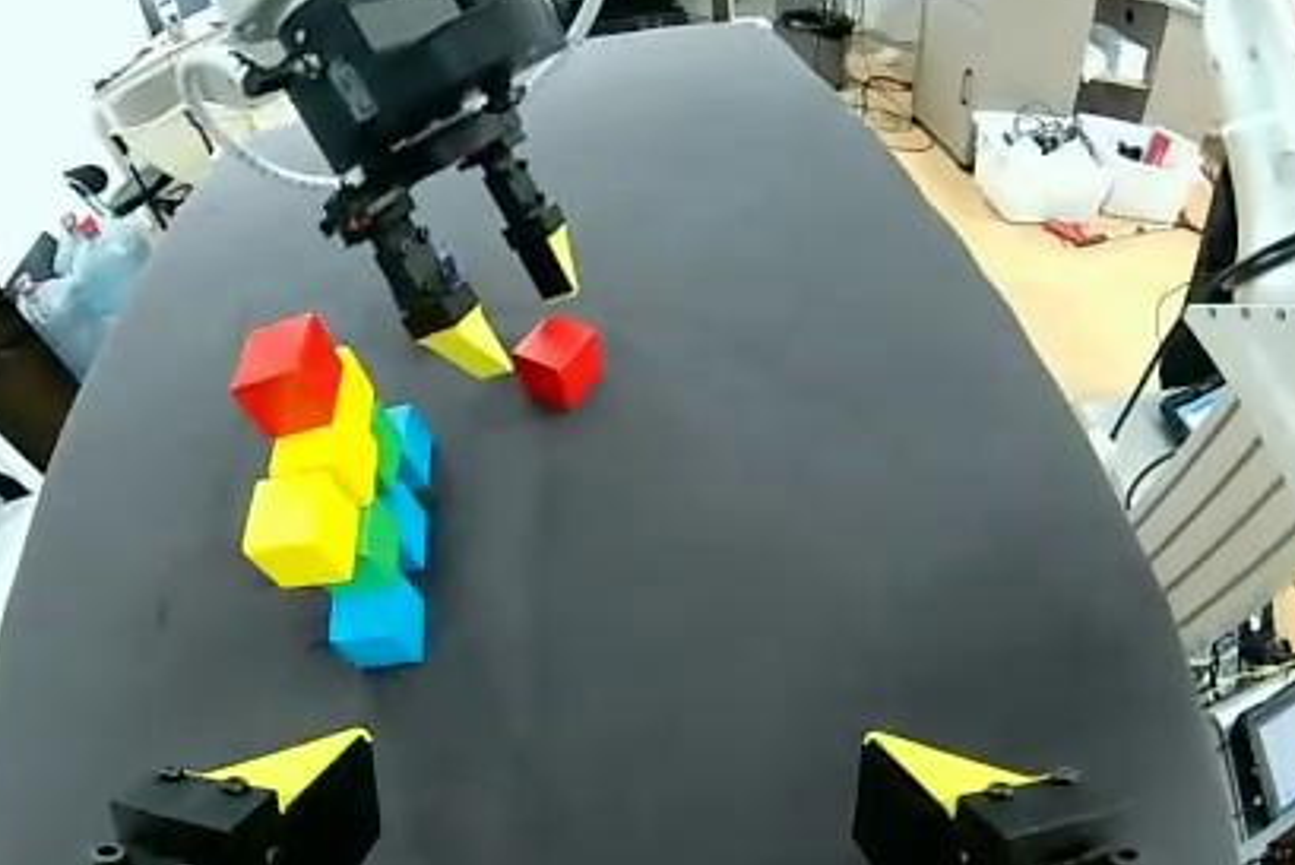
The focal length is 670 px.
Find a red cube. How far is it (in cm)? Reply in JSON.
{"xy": [558, 359], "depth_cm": 31.7}
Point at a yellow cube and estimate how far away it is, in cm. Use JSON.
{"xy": [305, 518], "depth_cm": 21.0}
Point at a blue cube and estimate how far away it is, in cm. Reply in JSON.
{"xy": [375, 619], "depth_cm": 25.1}
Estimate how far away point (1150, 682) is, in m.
0.215
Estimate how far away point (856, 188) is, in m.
0.415
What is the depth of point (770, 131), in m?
0.468
